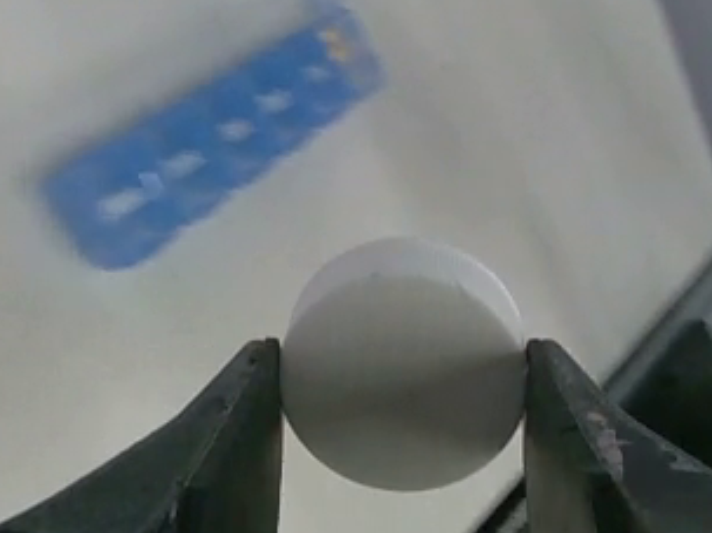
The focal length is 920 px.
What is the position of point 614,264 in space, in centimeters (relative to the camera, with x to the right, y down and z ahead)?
(16.7, -0.1, 58.4)

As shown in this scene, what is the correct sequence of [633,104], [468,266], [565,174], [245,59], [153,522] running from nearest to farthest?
[153,522] < [468,266] < [245,59] < [565,174] < [633,104]

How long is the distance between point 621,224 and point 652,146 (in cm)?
9.3

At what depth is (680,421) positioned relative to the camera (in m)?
0.550

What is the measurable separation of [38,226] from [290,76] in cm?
11.9

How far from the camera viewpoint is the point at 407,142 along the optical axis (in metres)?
0.454

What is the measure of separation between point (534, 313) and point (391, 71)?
0.513 ft

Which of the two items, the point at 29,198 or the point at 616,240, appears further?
the point at 616,240

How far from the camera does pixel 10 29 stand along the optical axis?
31.3 cm

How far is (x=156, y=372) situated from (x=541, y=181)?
29.0 cm

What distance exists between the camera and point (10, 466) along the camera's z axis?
28.8 cm

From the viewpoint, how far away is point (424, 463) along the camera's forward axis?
144mm

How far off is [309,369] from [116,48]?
0.239 metres

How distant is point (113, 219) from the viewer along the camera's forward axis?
0.999 feet

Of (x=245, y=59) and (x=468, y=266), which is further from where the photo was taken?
(x=245, y=59)

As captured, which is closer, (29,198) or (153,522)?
(153,522)

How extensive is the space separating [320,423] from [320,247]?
0.258 metres

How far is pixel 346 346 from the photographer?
0.452 ft

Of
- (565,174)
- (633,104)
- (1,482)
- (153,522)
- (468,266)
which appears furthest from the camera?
(633,104)

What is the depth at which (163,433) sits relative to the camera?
0.334 ft

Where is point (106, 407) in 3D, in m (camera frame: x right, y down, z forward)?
(-0.083, 0.047, 0.314)

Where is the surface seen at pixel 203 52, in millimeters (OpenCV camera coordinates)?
(-61, -86, 372)

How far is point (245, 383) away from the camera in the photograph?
0.395ft
